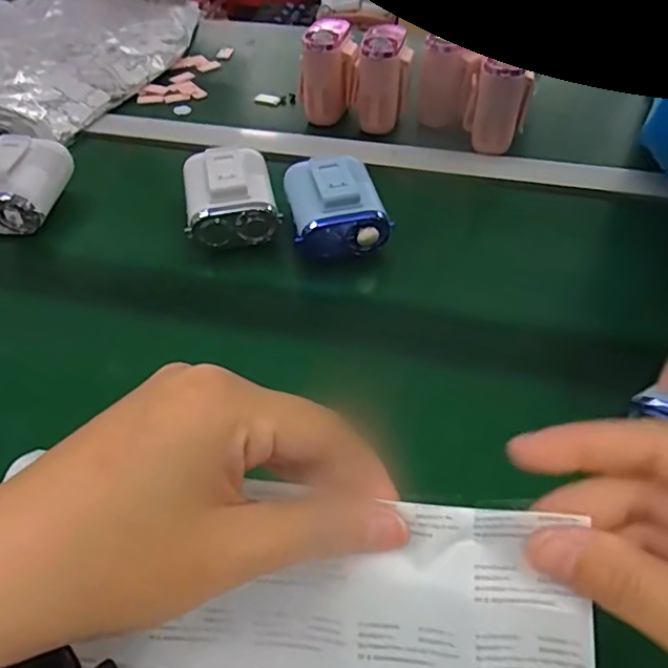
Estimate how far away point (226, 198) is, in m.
0.442
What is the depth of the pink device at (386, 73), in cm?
57.9
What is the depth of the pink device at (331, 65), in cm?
59.2
